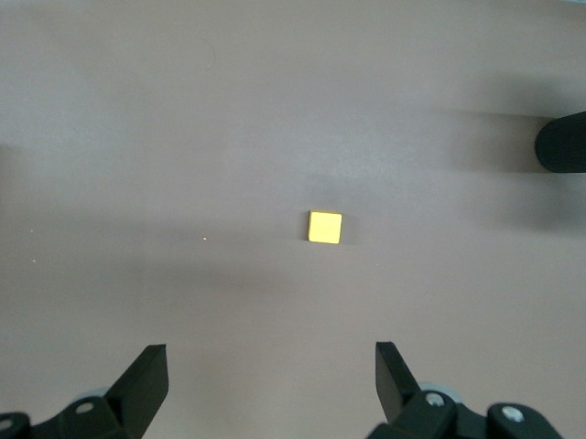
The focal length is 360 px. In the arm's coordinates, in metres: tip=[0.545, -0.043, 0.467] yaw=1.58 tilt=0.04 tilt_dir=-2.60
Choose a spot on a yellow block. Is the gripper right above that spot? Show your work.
Yellow block: pixel (324, 223)
Going straight down, the gripper lands at: (292, 233)
Error right in the image ~ 0.054 m
Error up in the image ~ 0.022 m
Image right, in the arm's axes = (cos(yaw), sin(yaw)) = (cos(1.58), sin(1.58)) = (-0.009, 1.000)
Image up, in the arm's axes = (-sin(yaw), cos(yaw)) = (-1.000, -0.009)
Move = error right * image right + error up * image up = 0.054 * (-0.009, 1.000) + 0.022 * (-1.000, -0.009) = (-0.022, 0.054) m
New position = tip + move = (0.545, -0.043) + (-0.022, 0.054) = (0.523, 0.011) m
Length of the move = sqrt((-0.022)**2 + 0.054**2) = 0.058 m
Lined up (within 0.02 m)? 0.058 >= 0.02, so no
